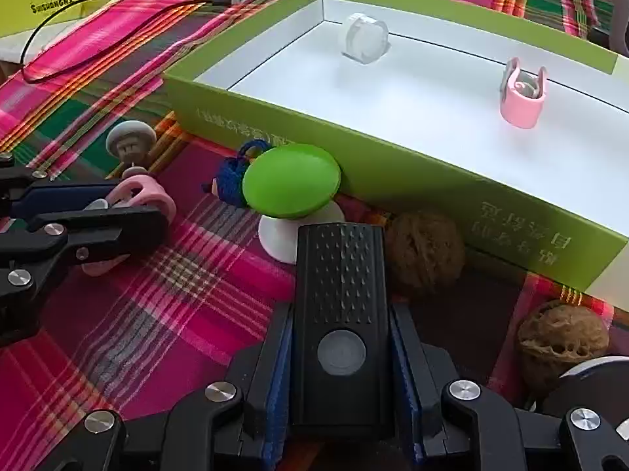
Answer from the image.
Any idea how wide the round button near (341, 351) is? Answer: 0.5 inches.
